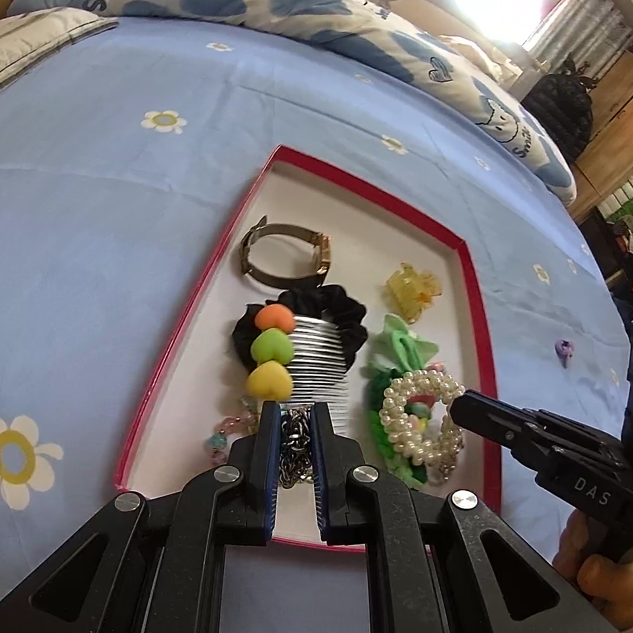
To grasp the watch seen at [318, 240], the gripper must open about 0.059 metres.
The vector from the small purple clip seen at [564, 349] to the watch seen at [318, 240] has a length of 0.395 metres.
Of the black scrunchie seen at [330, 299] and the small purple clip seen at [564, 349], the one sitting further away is the small purple clip.
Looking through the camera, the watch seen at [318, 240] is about 0.220 metres away.
